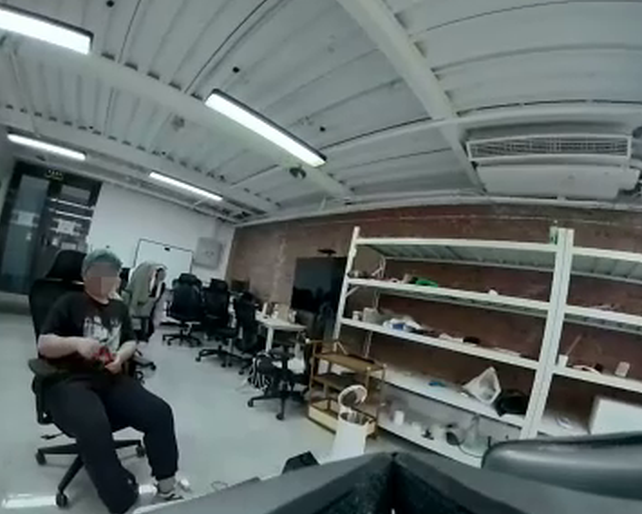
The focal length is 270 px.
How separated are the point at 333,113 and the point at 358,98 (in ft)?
1.14

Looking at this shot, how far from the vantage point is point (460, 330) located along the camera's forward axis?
2358 mm

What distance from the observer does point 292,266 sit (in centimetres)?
470.5

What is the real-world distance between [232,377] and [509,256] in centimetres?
338.9

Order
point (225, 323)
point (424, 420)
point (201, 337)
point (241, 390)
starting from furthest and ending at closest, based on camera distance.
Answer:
point (201, 337) > point (225, 323) > point (241, 390) > point (424, 420)

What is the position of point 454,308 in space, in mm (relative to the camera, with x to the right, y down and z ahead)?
(1317, 478, 2463)

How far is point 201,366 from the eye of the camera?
3509 mm

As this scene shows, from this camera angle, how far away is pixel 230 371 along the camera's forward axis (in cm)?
348.3

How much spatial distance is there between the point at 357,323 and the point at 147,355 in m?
2.99

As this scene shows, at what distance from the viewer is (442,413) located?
7.190ft

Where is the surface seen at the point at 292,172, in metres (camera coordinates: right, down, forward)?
(-0.328, -0.920, 3.130)

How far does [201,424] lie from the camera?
1.95 m

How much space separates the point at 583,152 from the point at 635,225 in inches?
36.82

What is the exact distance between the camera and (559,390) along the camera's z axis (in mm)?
1511

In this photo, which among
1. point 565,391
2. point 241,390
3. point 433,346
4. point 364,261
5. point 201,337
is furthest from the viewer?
point 201,337

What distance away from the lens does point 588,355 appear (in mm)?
1444

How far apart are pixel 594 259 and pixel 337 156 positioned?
2846 millimetres

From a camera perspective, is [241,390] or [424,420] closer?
[424,420]

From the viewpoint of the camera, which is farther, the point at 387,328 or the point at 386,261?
the point at 386,261

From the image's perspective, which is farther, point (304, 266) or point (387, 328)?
point (304, 266)

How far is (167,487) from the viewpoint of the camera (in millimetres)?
1038

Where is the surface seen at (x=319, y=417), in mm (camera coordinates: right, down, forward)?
(-74, 1423, 2221)

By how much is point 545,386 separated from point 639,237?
1.66 meters
